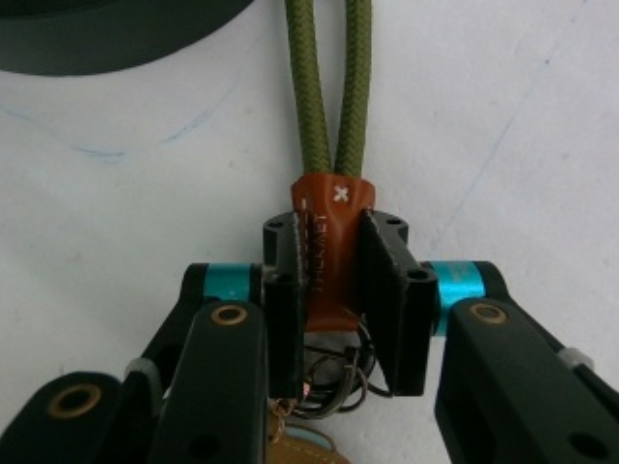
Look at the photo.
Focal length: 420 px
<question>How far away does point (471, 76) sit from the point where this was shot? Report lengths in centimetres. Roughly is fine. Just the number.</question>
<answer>12</answer>
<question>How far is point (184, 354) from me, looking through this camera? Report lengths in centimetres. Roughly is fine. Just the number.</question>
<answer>6</answer>
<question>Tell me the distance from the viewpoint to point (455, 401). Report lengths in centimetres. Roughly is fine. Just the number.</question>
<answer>7</answer>
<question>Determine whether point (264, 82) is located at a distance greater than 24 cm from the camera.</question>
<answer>no</answer>
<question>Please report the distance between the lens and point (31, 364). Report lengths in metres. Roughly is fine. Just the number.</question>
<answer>0.11</answer>
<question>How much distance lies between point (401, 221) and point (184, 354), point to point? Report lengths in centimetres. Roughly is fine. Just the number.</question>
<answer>5</answer>
